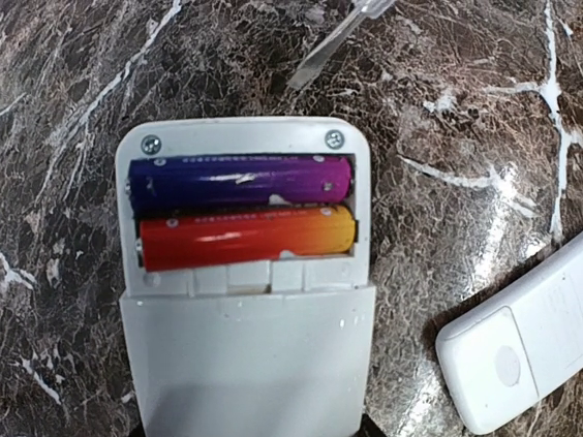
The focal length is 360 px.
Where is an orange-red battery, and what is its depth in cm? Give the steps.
Location: (211, 239)
Endpoints: (137, 246), (355, 228)
Size in the image = √((355 − 137)² + (246 − 228)²) = 219 px
Actual size ≈ 4.3 cm
Distance from the camera = focal length × actual size / size in the image = 360 × 4.3 / 219 = 7.1 cm
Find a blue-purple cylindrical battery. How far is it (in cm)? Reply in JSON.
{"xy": [165, 184], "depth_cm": 6.3}
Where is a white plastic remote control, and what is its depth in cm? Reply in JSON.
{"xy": [510, 350], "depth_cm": 11.2}
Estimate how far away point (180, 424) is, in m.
0.075
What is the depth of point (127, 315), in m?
0.069
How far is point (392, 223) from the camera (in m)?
0.143
